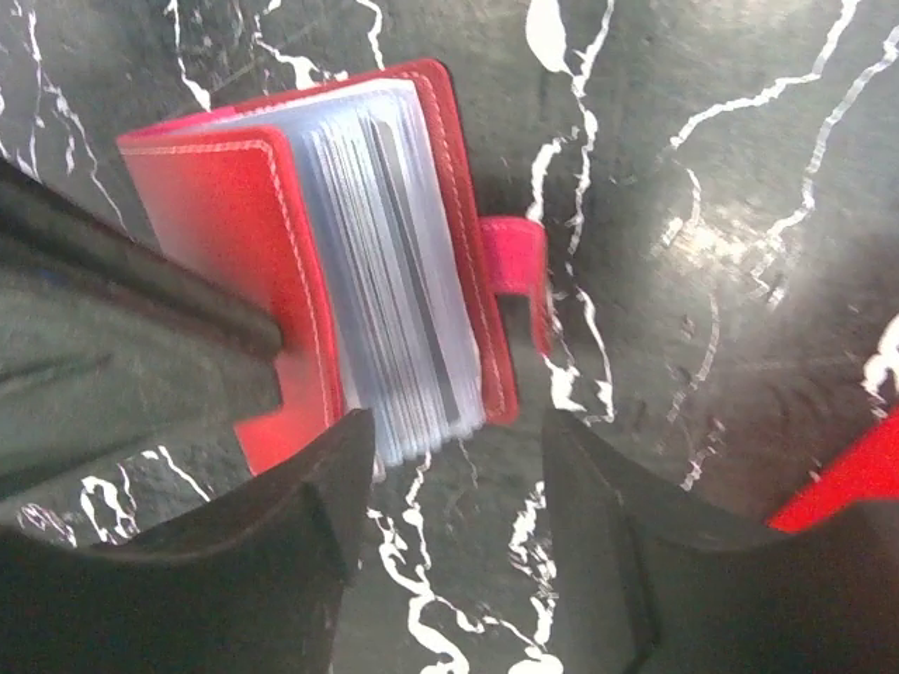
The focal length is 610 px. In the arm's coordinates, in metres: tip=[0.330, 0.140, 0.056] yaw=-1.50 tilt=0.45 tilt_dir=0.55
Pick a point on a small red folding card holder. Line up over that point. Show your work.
Small red folding card holder: pixel (212, 176)
Where the gripper would land: (449, 378)
Gap right in the image ≈ -0.048 m
Gap up in the image ≈ 0.056 m
Image right, in the arm's axes = (cos(yaw), sin(yaw)) = (cos(-1.50), sin(-1.50)) = (0.071, -0.997)
Image up, in the arm's axes = (-sin(yaw), cos(yaw)) = (0.997, 0.071)
Move = gap right × image right + gap up × image up = -0.048 × (0.071, -0.997) + 0.056 × (0.997, 0.071) = (0.052, 0.052) m
Target = tip + move = (0.330, 0.140) + (0.052, 0.052) = (0.382, 0.192) m
Distance to move = √(0.052² + 0.052²) = 0.074 m
Already lined up (within 0.02 m)? 0.074 ≥ 0.02, so no
